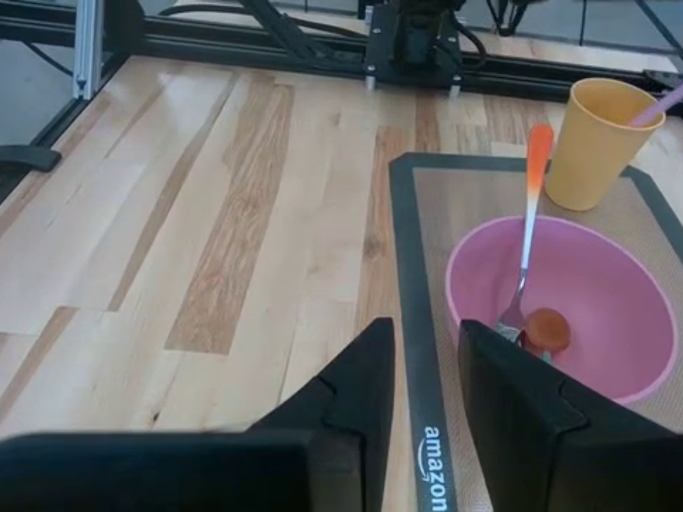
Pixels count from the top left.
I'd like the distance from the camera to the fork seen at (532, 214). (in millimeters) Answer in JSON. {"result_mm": 327}
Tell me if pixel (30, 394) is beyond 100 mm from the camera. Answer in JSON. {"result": true}
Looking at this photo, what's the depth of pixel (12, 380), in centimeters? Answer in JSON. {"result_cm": 32.3}
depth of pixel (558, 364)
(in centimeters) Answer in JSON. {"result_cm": 32.8}
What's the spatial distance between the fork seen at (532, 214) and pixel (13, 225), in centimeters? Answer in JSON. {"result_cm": 42.6}
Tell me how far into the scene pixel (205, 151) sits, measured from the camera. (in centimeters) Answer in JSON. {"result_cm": 48.9}
